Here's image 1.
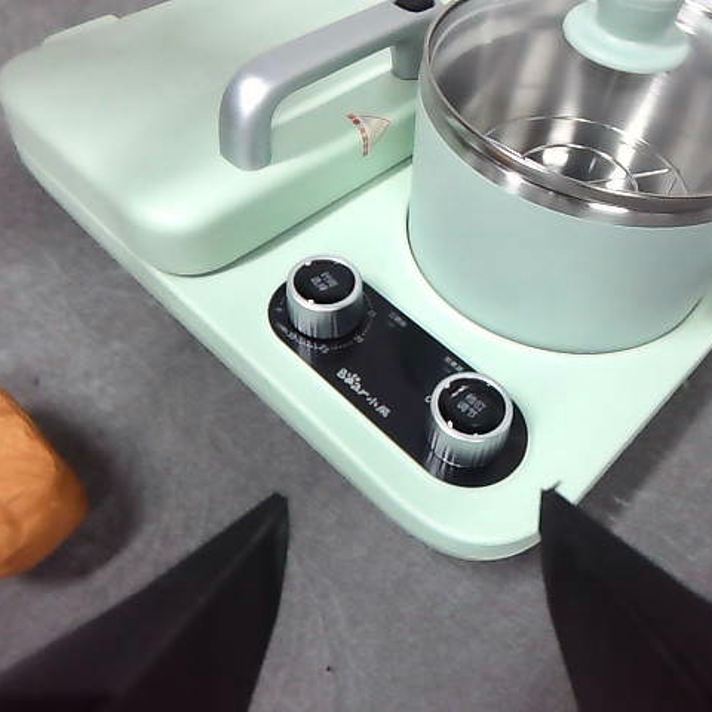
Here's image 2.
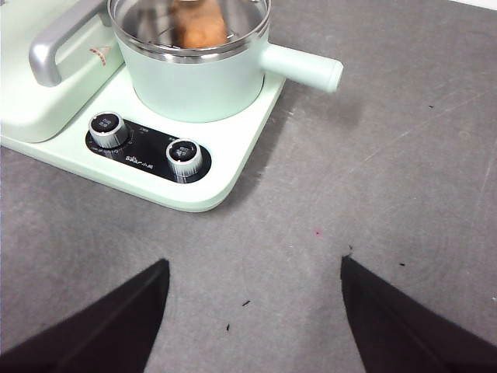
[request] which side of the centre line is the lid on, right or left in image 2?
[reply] Left.
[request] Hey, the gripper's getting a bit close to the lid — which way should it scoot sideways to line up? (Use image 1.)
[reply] Right.
